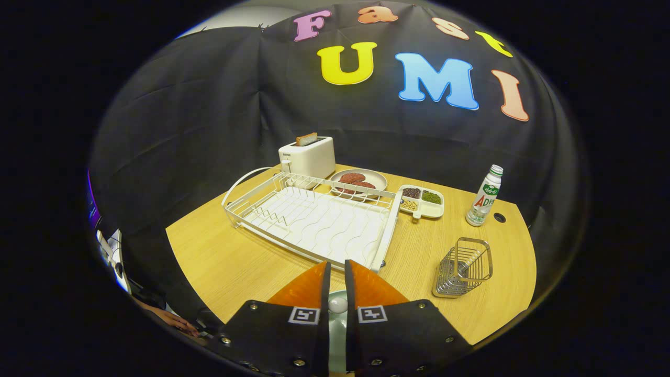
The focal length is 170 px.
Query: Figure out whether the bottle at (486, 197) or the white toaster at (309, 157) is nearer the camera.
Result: the bottle
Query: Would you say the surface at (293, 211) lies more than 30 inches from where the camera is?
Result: no
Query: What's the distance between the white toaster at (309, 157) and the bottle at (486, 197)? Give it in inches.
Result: roughly 20.8 inches
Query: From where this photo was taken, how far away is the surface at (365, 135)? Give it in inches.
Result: roughly 28.9 inches
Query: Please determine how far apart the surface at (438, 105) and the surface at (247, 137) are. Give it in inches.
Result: roughly 38.5 inches
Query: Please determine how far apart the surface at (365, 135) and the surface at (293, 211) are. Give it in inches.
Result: roughly 20.4 inches
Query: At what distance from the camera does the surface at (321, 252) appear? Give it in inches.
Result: roughly 13.2 inches
